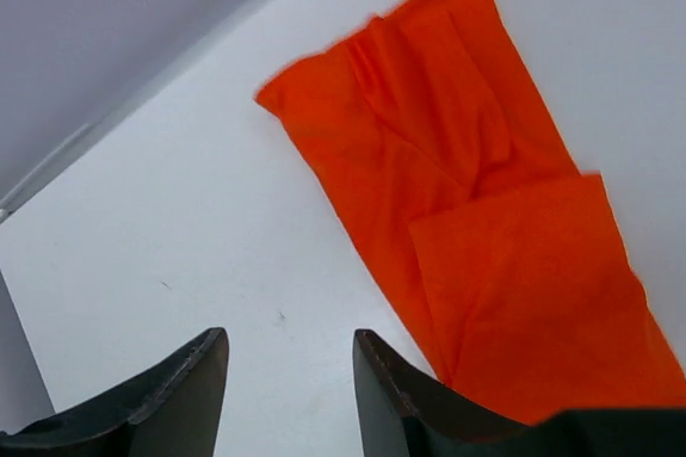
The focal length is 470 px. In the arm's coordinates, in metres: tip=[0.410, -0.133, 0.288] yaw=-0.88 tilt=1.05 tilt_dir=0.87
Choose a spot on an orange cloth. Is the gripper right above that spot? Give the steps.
Orange cloth: at (420, 122)
Where the gripper would land: (393, 344)
Gap right in the picture ≈ 0.031 m
Gap up in the picture ≈ 0.178 m
Picture right, in the arm's axes = (cos(yaw), sin(yaw)) = (cos(-0.88), sin(-0.88)) = (0.637, -0.771)
Picture up, in the arm's axes = (-sin(yaw), cos(yaw)) = (0.771, 0.637)
Move = gap right * picture right + gap up * picture up = 0.031 * (0.637, -0.771) + 0.178 * (0.771, 0.637) = (0.157, 0.089) m
New position = tip + move = (0.410, -0.133) + (0.157, 0.089) = (0.567, -0.044) m
Length of the move = sqrt(0.157^2 + 0.089^2) = 0.180 m
Lined up (within 0.02 m)? 0.180 >= 0.02, so no
